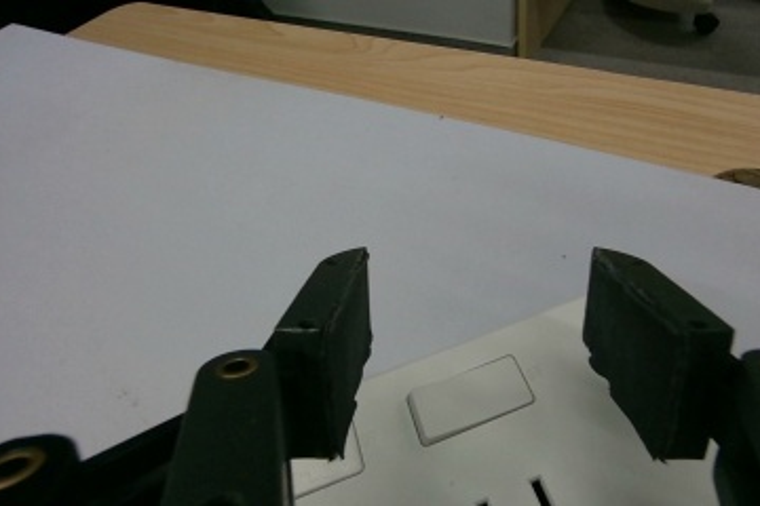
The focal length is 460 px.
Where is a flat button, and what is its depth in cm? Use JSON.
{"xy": [471, 399], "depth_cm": 11.3}
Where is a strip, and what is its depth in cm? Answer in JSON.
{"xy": [581, 464], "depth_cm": 10.1}
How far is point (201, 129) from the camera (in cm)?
24.9
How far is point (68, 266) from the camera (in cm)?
19.6
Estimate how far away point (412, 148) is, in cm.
21.6
